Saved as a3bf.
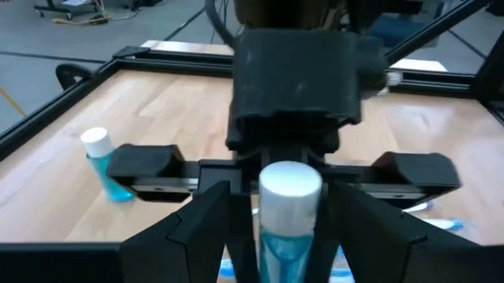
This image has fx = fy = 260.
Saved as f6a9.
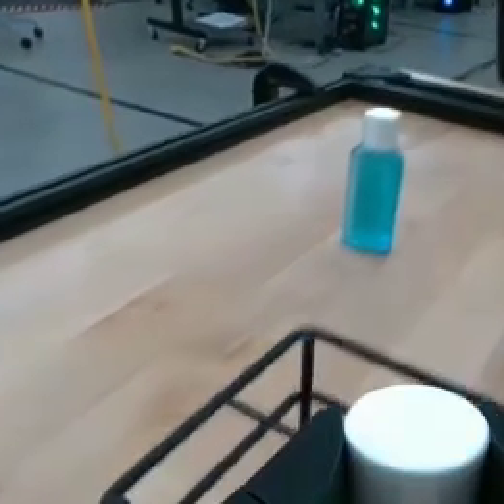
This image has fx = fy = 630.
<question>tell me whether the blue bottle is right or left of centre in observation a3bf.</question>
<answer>Left</answer>
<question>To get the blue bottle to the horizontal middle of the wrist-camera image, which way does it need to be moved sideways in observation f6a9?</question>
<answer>Left</answer>
